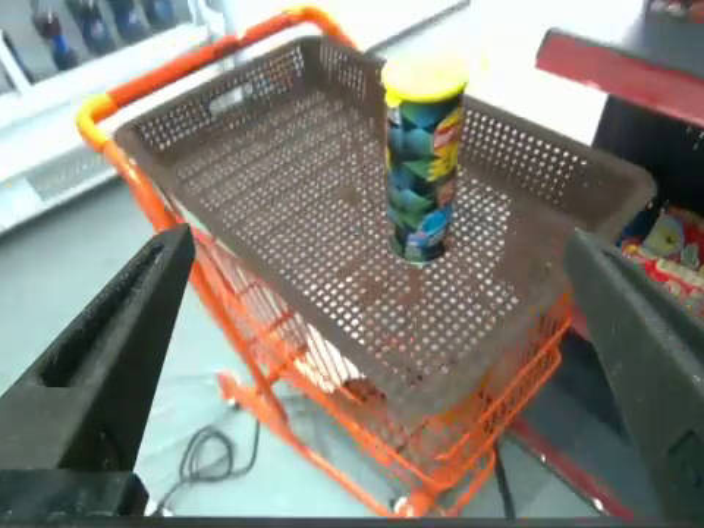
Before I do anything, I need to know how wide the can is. 62 millimetres.
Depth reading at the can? 381 millimetres.
